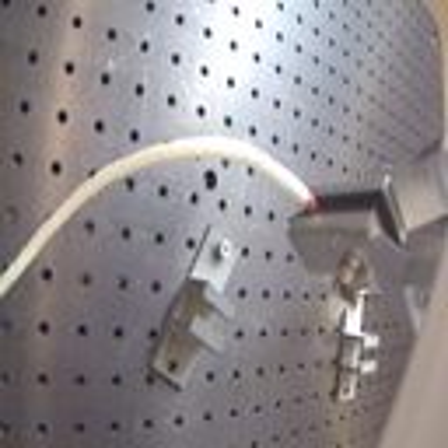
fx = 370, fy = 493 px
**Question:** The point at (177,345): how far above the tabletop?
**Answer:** Approximately 0.000 m.

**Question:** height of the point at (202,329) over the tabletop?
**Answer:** Approximately 0.028 m.

